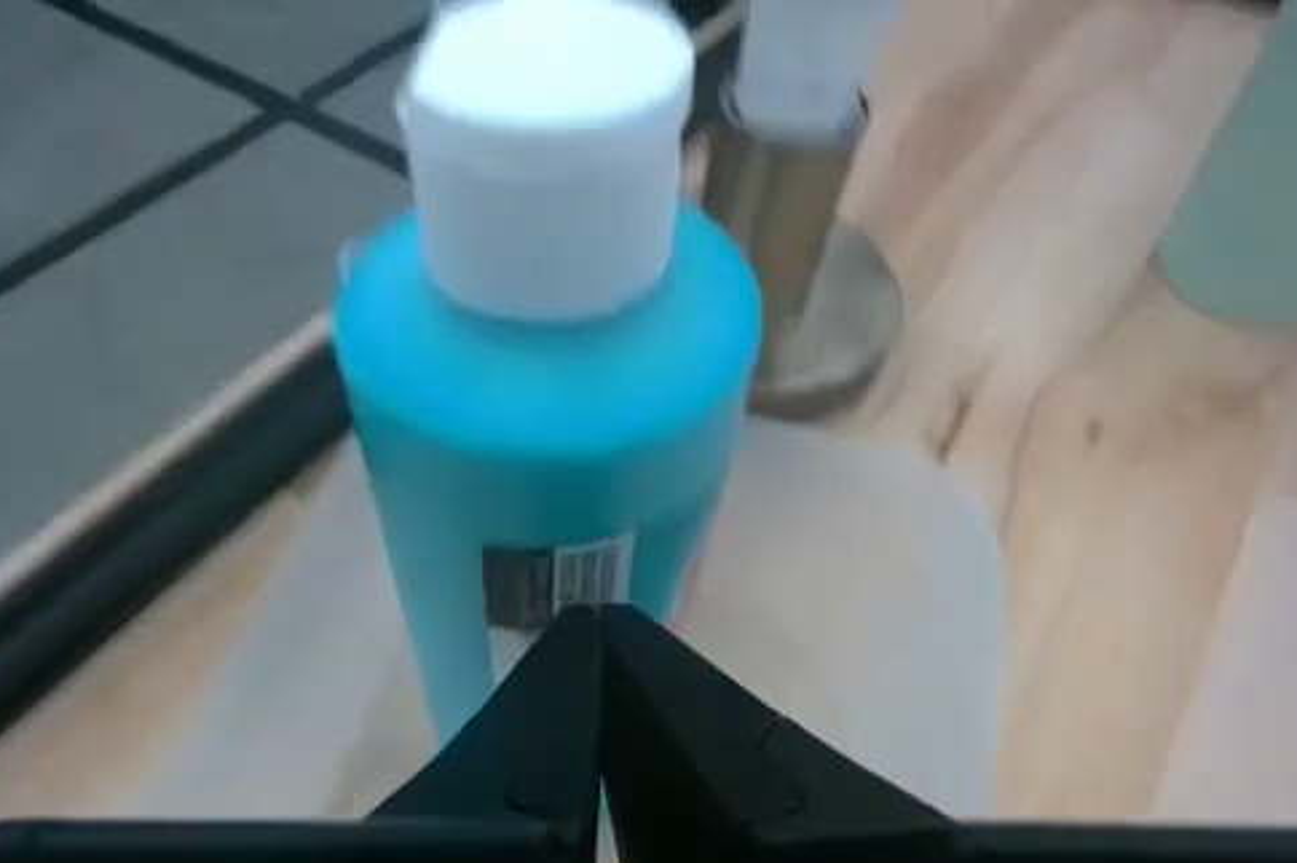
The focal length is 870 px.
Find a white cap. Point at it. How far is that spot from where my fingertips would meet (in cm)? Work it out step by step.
Where the fingertips would meet: pixel (611, 642), depth ≈ 11.0 cm
White cap: pixel (545, 95), depth ≈ 8.8 cm
Forward = object depth − fingertip depth = 8.8 − 11.0 = -2.2 cm
Right of the fingertips ≈ -0.9 cm
Down from the fingertips ≈ -5.9 cm
Distance = √(forward² + right² + down²) = √((-2.2)² + (-0.9)² + (-5.9)²) = 6.4 cm
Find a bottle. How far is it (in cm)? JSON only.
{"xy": [553, 304], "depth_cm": 10.1}
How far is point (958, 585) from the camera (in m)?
0.234
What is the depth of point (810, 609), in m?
0.231
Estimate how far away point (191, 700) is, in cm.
21.9
